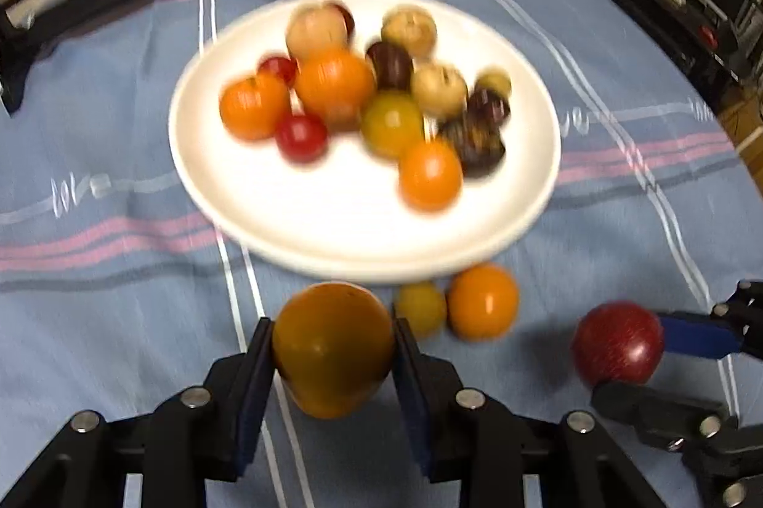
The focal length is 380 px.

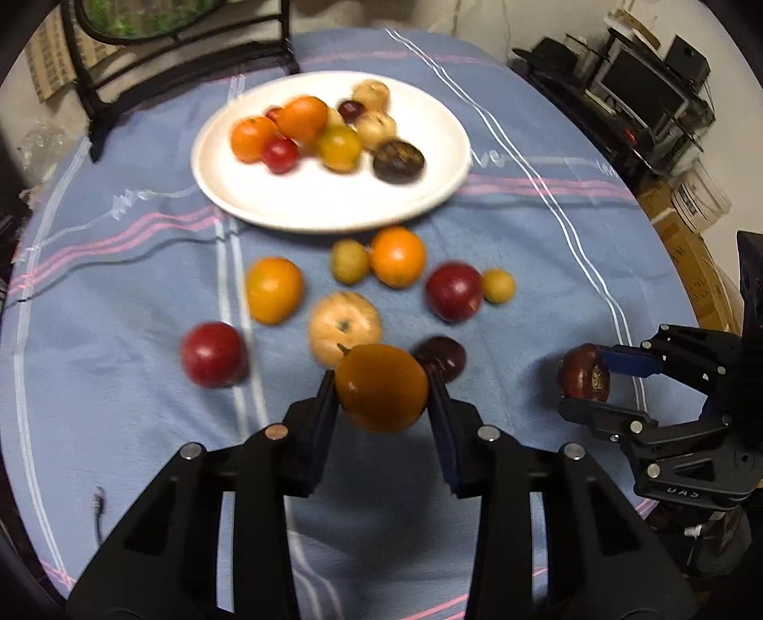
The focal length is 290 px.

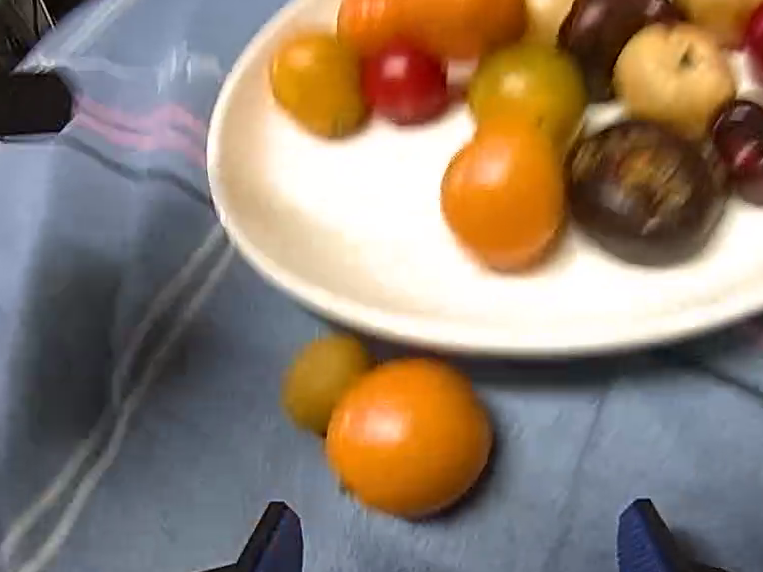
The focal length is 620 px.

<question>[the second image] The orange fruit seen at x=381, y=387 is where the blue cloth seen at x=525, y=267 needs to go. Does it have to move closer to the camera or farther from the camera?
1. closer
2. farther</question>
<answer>1</answer>
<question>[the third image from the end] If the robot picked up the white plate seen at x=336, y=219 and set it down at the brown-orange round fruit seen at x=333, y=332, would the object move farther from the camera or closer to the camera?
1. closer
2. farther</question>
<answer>1</answer>
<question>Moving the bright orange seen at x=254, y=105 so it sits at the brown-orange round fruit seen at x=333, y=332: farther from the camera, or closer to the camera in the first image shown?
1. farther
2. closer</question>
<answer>2</answer>
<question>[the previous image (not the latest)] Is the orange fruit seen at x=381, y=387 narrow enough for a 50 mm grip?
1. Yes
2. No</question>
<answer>1</answer>
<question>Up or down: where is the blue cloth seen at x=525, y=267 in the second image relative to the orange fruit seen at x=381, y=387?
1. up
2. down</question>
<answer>1</answer>
